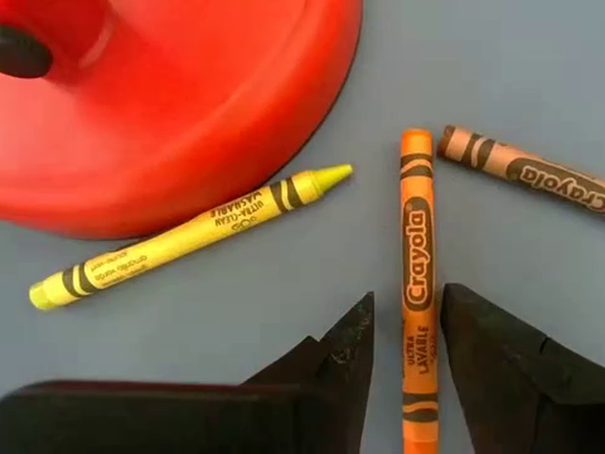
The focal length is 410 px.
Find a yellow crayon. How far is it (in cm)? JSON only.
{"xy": [190, 236], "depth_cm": 10.2}
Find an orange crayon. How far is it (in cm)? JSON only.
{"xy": [416, 240], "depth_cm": 9.5}
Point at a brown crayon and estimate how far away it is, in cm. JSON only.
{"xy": [594, 196], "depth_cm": 9.6}
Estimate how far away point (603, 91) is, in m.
0.105
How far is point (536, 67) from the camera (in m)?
0.107
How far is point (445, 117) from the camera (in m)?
0.107
